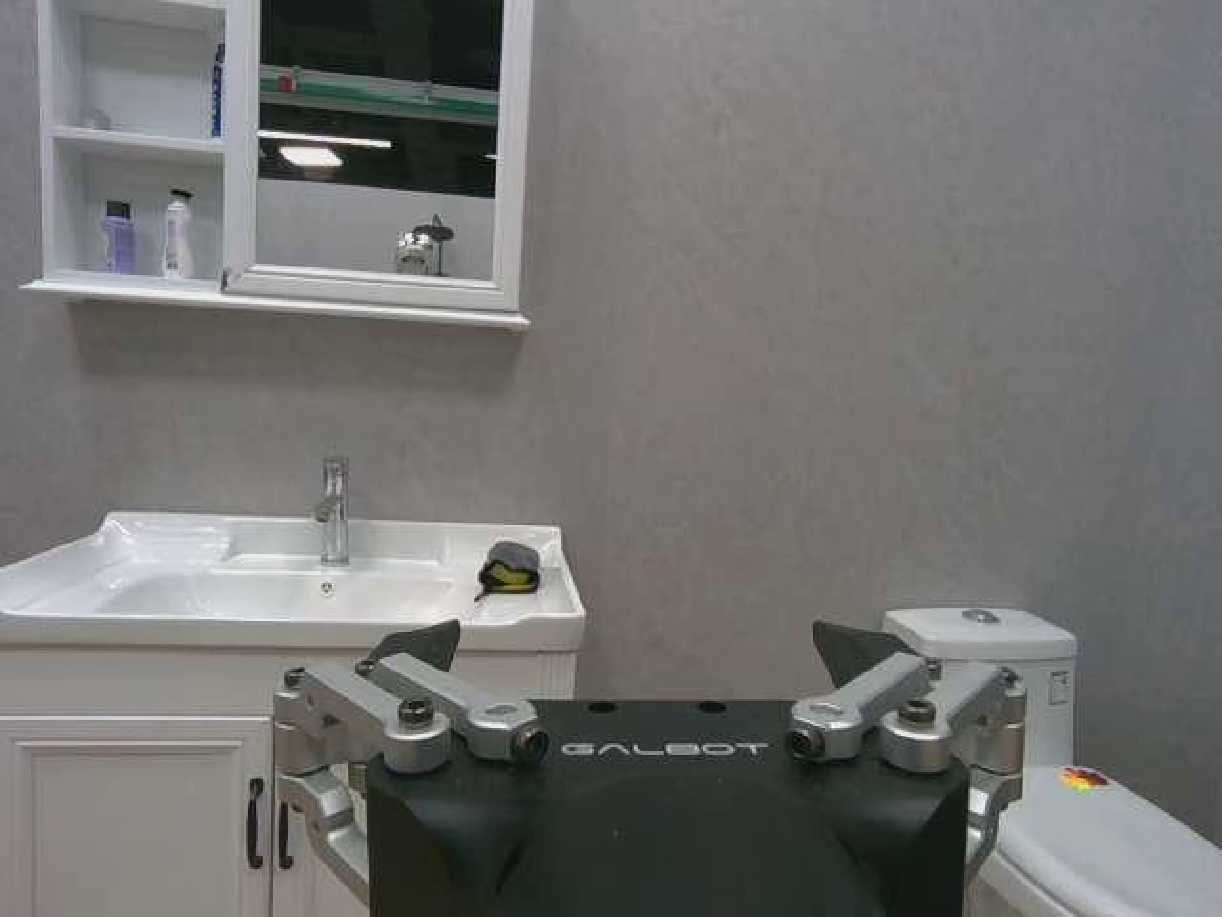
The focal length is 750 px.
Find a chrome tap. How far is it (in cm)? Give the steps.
Location: (333, 507)
Endpoints: (331, 457), (331, 566)
Span in the image = 566 − 457 = 109 px
Actual span ≈ 19.5 cm
Depth = focal length × actual span / span in the image = 750 × 19.5 / 109 = 134.2 cm
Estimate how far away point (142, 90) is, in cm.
124.3
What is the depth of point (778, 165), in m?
1.406
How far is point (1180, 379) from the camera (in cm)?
156.0
